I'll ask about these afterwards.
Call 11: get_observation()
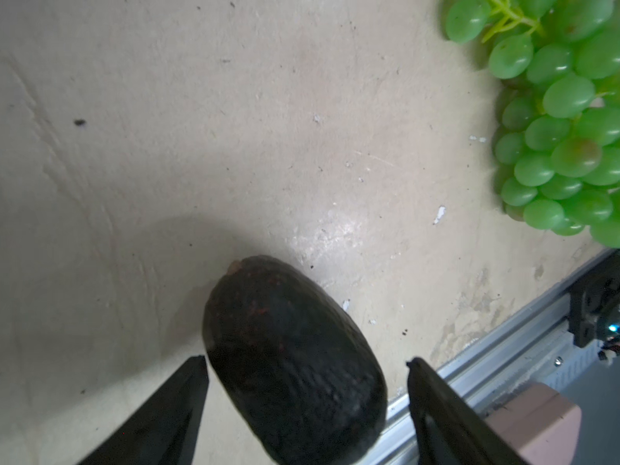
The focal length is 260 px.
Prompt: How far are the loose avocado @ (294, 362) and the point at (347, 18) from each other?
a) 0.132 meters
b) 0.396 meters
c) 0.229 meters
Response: a) 0.132 meters

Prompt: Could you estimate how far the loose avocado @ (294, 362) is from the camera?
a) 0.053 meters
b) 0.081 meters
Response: b) 0.081 meters

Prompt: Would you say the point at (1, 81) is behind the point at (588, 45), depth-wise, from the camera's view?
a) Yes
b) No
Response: b) No

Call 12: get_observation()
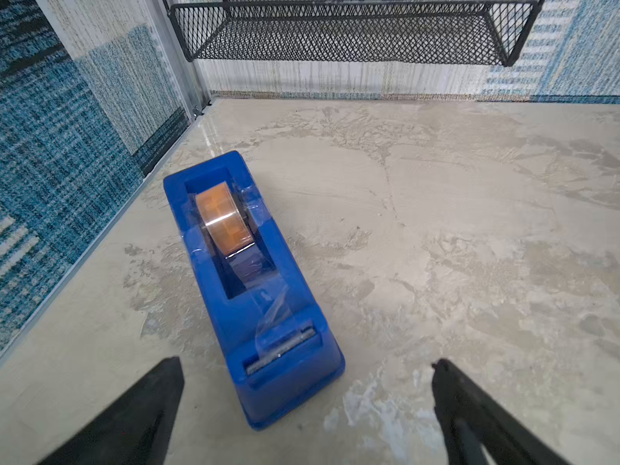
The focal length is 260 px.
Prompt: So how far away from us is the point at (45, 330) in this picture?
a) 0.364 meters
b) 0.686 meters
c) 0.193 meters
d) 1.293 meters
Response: c) 0.193 meters

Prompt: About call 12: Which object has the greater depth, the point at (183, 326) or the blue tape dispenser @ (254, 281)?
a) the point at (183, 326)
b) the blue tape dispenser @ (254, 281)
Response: a) the point at (183, 326)

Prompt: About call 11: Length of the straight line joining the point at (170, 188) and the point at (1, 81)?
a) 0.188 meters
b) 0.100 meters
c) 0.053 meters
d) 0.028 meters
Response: c) 0.053 meters

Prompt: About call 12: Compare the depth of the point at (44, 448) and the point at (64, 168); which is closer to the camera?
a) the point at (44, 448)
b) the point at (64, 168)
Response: a) the point at (44, 448)

